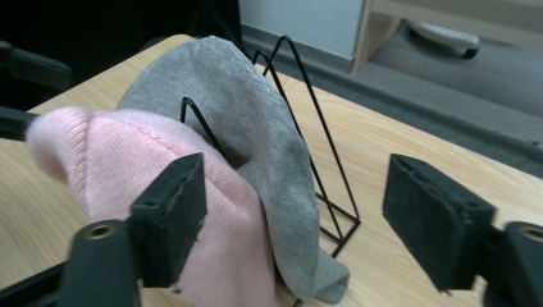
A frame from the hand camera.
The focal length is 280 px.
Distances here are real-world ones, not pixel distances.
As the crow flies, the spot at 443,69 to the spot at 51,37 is 1.82 metres.
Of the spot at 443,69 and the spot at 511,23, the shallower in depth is the spot at 511,23.
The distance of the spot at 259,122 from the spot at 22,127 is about 0.17 metres.
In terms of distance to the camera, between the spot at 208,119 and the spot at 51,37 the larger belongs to the spot at 51,37.
